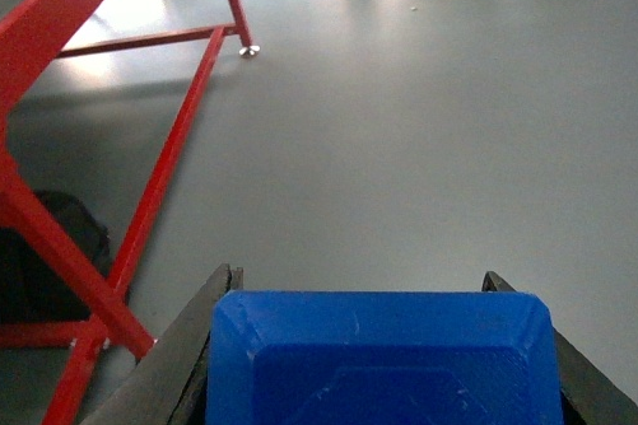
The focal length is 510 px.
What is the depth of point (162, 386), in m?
0.062
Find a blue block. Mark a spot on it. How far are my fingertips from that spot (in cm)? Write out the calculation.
Where the fingertips would meet: pixel (365, 271), depth: about 10.0 cm
Blue block: pixel (313, 369), depth: about 6.1 cm
Forward = object depth - fingertip depth = 6.1 - 10.0 = -3.9 cm
Right of the fingertips: about -1.0 cm
Down from the fingertips: about 0.3 cm
Straight-line distance = sqrt(forward^2 + right^2 + down^2) = sqrt((-3.9)^2 + (-1.0)^2 + 0.3^2) = 4.0 cm
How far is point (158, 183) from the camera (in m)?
1.494
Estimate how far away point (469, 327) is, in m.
0.064
